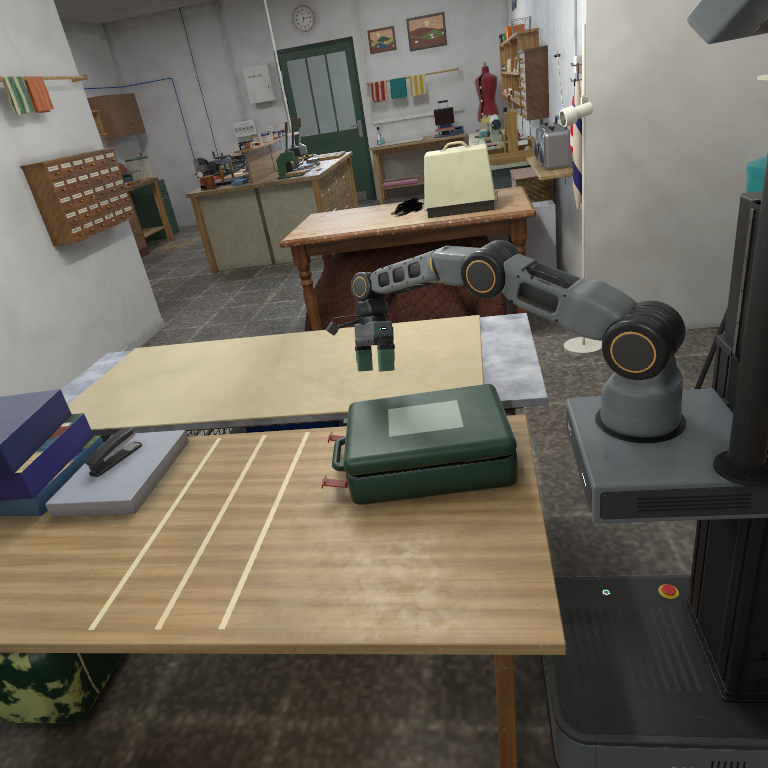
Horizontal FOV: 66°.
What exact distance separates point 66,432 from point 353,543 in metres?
0.844

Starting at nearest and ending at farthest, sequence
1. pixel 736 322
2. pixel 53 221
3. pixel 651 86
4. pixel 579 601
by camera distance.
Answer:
pixel 736 322 → pixel 579 601 → pixel 651 86 → pixel 53 221

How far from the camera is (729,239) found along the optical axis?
10.384 feet

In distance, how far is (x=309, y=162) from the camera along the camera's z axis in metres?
6.400

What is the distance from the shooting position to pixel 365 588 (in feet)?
3.437

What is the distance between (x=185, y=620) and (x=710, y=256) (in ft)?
10.616

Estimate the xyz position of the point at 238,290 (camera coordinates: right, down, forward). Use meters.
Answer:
(-1.377, -0.885, 5.601)

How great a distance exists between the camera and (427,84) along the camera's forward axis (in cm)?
808.2

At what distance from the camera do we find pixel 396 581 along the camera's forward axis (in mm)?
1051

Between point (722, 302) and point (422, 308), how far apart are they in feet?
5.588

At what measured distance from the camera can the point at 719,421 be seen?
1078 mm

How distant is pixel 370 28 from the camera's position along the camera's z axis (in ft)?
25.775

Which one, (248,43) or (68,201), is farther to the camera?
(248,43)

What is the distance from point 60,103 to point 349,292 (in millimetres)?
2310

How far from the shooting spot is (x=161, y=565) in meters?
1.184

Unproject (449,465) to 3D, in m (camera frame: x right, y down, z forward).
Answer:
(0.147, 0.182, 1.325)

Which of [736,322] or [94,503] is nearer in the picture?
[736,322]

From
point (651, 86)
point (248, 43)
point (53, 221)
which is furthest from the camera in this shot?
point (248, 43)

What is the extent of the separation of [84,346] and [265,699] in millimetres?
3034

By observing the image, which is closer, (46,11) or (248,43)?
(46,11)

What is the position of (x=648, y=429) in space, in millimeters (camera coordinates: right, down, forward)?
(469, 81, 1050)

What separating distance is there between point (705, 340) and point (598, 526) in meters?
1.702

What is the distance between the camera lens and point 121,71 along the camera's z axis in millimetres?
8481
